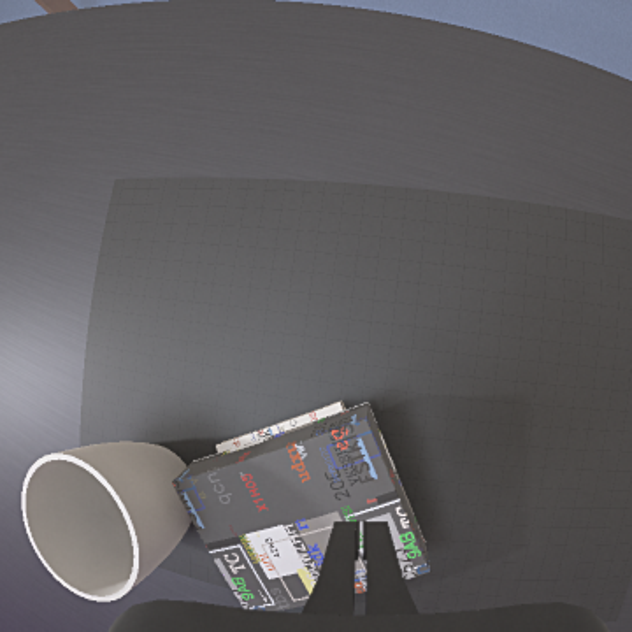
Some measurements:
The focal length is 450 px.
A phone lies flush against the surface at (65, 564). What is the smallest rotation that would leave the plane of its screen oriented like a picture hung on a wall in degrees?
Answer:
1 deg.
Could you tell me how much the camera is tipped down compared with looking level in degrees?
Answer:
78 deg.
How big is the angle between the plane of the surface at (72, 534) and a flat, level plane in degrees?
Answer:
87 deg.
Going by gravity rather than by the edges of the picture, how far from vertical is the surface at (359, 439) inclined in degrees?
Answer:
81 deg.
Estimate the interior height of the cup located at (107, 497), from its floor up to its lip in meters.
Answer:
0.085m.
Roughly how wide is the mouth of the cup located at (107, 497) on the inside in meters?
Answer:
0.079m.
